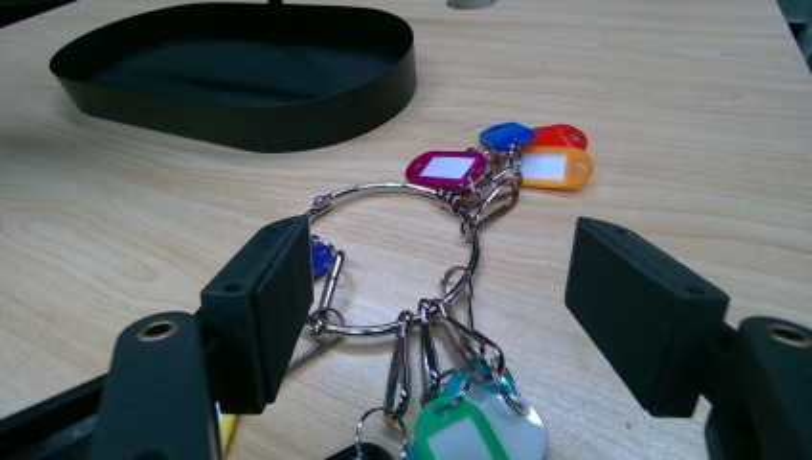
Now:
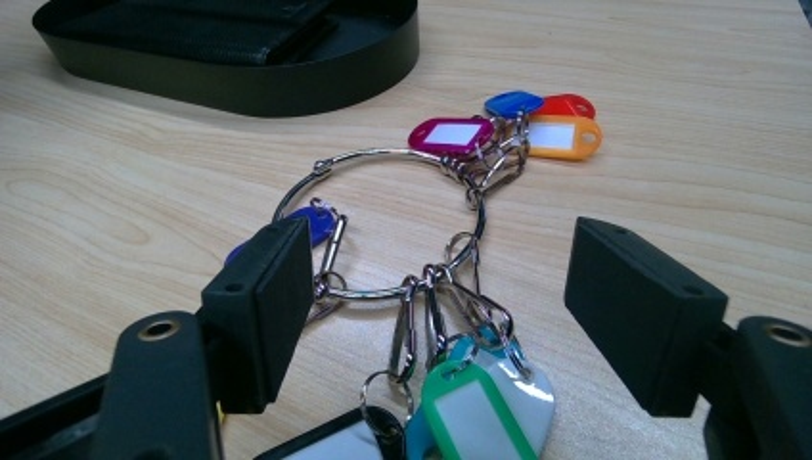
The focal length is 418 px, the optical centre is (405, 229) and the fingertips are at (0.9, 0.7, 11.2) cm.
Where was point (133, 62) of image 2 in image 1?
[142, 102]
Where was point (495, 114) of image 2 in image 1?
[488, 146]
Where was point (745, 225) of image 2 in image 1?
[737, 253]
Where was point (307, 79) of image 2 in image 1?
[308, 116]
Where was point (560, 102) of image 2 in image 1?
[552, 133]
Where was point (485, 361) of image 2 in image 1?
[478, 396]
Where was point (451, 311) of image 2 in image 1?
[445, 345]
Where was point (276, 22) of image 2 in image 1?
[279, 60]
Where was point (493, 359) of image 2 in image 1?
[485, 394]
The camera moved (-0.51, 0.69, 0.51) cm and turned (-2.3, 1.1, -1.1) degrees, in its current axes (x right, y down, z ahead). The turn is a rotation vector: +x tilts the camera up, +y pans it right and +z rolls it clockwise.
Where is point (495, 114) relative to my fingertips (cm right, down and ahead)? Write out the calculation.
Match in image 1: (488, 146)
Lens distortion: small
Without the rotation = (488, 146) rotated by (2.3, -1.1, 1.1) degrees = (482, 130)
Parallax in y = 130 - 114 = 16 px
Pixels from centre = 130 - 229 = -99 px
Depth = (focal length × move down - pixels from centre × move ahead) / parallax = (418 × 0.69 - (-99) × 0.51) / 16 = (288.42 - (-50.49)) / 16 = 338.91 / 16 = 21.2 cm
Right of the camera = (x - centre x) × depth / focal length = (495 - 405) × 21.2 / 418 = 4.6 cm
Down from the camera = (y - centre y) × depth / focal length = (114 - 229) × 21.2 / 418 = -5.8 cm
From the fingertips = (right, down, depth) - fingertips = (4.6, -5.8, 21.2) - (0.9, 0.7, 11.2) = (3.7, -6.5, 10.0) cm
Between the fingers? no
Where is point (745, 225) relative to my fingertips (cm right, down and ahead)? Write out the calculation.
Match in image 1: (737, 253)
Lens distortion: small
Without the rotation = (737, 253) rotated by (2.3, -1.1, 1.1) degrees = (723, 242)
Parallax in x = 723 - 745 = -22 px
Pixels from centre = 723 - 405 = 318 px
Depth = (focal length × move right - pixels from centre × move ahead) / parallax = (418 × (-0.51) - 318 × 0.51) / (-22) = (-213.18 - 162.18) / (-22) = -375.36 / (-22) = 17.1 cm
Right of the camera ≈ 14.1 cm
Down from the camera ≈ -0.2 cm
From the fingertips = (right, down, depth) - fingertips = (14.1, -0.2, 17.1) - (0.9, 0.7, 11.2) = (13.2, -0.9, 5.9) cm
Between the fingers? no
